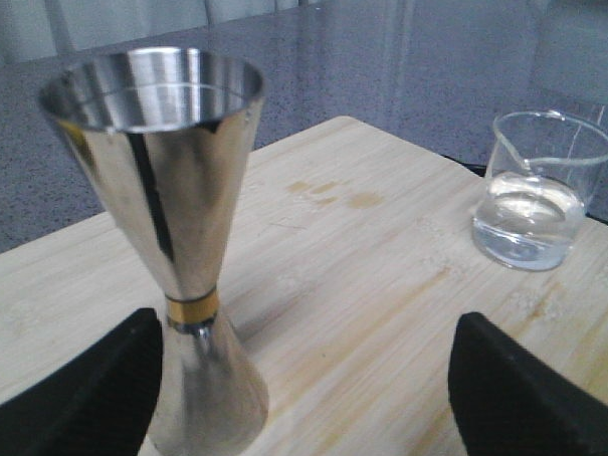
Q1. How far back is pixel 11,136 relative to pixel 40,254, as seen by the camera, in inches? Answer in JSON.
A1. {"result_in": 5.2}

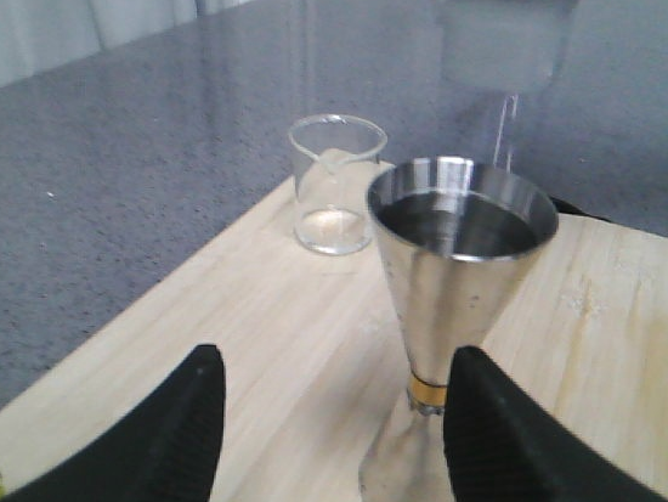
Q2. How far back is pixel 113,298 relative to pixel 321,474, as seen by the camera, in inches? Answer in JSON.
A2. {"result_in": 3.9}

